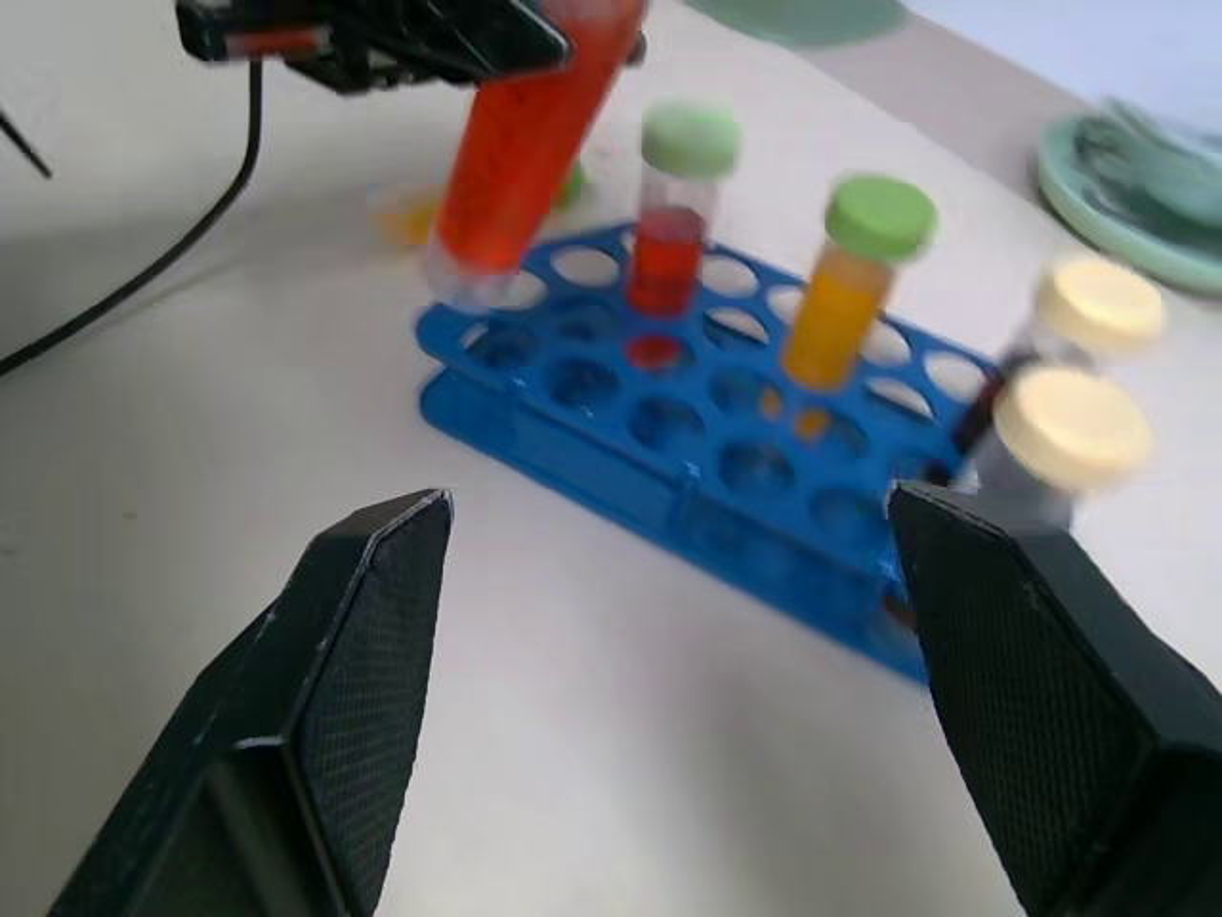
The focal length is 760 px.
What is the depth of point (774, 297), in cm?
33.4
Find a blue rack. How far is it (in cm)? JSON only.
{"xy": [625, 409], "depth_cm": 26.7}
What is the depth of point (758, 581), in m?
0.273
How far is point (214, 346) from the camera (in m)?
0.323
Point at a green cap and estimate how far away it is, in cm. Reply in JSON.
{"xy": [881, 218], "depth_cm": 23.4}
